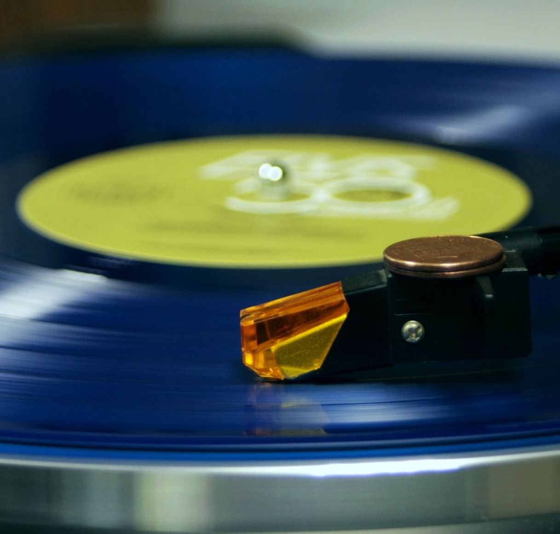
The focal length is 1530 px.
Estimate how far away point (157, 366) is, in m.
0.240
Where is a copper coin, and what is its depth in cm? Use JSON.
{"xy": [444, 255], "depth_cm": 22.1}
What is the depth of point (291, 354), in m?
0.227
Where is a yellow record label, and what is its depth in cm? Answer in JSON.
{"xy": [261, 209], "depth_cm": 32.4}
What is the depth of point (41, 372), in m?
0.237
